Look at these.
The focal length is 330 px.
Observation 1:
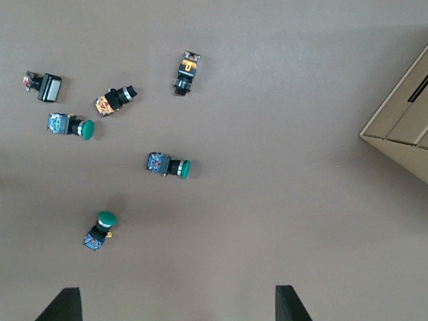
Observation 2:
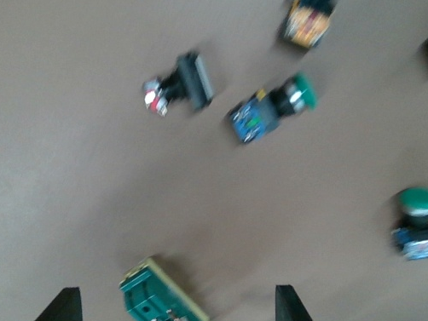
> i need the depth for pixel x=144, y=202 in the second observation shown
Approximately 0.367 m.
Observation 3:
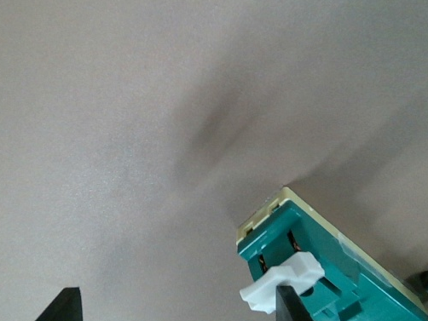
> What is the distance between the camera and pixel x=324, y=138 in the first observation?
Its depth is about 0.644 m.
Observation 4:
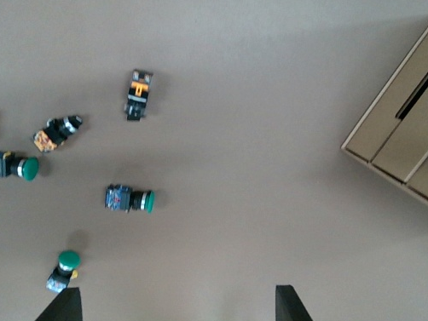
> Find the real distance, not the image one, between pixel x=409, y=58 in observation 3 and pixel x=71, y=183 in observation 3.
Somewhere around 0.206 m.
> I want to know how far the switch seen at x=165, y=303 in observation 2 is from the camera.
That's 0.360 m.
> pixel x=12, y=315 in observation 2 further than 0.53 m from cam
no
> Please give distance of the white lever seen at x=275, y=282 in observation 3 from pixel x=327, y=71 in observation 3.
Best guess: 0.108 m.
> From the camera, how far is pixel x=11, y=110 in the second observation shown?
Somewhere near 0.329 m.
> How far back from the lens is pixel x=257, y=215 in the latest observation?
Pixel x=257, y=215 in the latest observation sits about 0.601 m away.
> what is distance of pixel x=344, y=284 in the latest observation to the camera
It's about 0.667 m away.
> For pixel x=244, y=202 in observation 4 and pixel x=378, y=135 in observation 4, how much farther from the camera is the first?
About 0.090 m further away.
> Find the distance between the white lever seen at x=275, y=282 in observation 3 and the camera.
Maybe 0.150 m.
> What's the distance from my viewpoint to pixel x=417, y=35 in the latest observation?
Close to 0.526 m.
